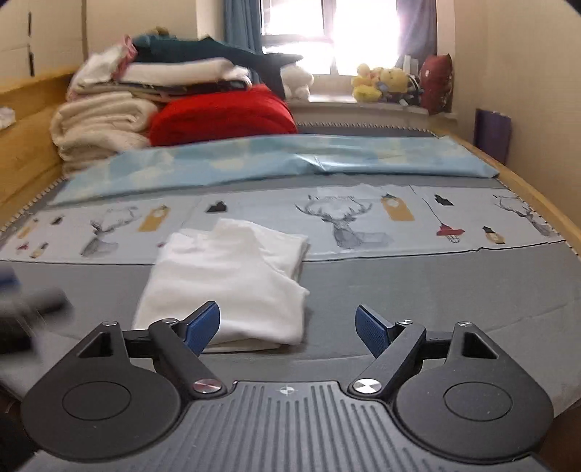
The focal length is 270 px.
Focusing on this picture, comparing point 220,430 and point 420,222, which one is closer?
point 220,430

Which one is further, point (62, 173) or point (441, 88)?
point (441, 88)

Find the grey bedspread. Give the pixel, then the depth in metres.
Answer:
(436, 291), 0.420 metres

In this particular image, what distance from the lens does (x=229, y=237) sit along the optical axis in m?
0.494

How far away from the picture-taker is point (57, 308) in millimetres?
401

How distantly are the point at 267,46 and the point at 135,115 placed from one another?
4.998 feet

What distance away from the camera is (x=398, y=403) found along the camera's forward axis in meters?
0.050

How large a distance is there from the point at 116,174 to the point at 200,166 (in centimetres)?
38.4

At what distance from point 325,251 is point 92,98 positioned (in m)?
1.222

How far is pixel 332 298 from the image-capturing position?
0.425m

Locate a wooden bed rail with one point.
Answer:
(545,203)

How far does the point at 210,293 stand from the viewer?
380 millimetres

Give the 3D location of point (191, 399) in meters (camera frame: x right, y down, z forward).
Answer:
(-0.024, 0.038, 0.056)

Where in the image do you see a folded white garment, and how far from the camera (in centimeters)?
[232, 280], 40.0 centimeters

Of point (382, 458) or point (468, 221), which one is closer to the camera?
point (382, 458)

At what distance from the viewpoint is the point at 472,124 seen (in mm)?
1231

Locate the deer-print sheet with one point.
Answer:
(345, 222)

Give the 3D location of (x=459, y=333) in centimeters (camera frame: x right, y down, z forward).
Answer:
(6.1, 3.1, 7.9)

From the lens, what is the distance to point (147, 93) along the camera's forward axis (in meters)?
0.925

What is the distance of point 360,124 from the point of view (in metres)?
1.416

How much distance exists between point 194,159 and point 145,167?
0.203 metres

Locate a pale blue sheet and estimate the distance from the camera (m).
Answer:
(276, 156), 0.900 m

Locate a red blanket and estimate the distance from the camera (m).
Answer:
(225, 116), 0.905 m
